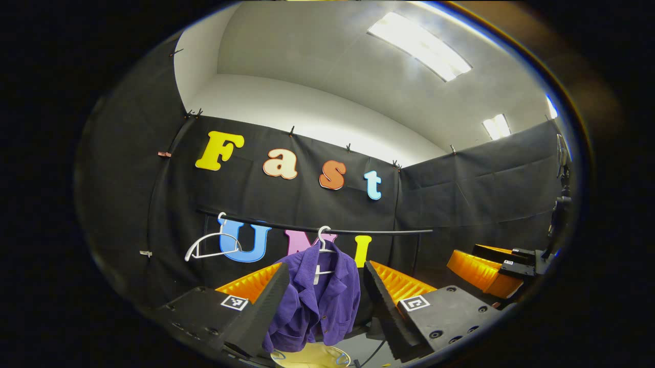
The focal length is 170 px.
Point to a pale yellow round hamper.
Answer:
(307,354)

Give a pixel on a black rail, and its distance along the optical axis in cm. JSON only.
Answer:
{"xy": [378, 233], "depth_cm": 49.8}

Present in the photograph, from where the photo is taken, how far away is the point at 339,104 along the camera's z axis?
2076 mm

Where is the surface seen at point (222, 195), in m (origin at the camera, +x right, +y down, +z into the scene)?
(-0.618, 0.057, 0.829)

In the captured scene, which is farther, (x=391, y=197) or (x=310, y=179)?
(x=391, y=197)

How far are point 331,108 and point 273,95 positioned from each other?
32.43 inches

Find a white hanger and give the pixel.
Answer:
(323,244)

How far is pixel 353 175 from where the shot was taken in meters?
1.258

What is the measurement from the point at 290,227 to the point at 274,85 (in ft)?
7.723

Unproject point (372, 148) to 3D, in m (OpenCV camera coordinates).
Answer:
(0.576, -0.552, 1.953)

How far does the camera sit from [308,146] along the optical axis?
1.199 m

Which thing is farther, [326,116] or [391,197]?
[326,116]

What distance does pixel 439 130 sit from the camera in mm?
2191

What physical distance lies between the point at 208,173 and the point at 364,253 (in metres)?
1.218

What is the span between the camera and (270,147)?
1068mm

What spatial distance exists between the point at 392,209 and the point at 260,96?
214.4cm

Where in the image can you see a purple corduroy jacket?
[318,301]

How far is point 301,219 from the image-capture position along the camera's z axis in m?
0.979

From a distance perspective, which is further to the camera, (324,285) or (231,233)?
(231,233)

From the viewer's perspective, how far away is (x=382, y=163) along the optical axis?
143.6 centimetres

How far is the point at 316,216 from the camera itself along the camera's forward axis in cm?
102.1
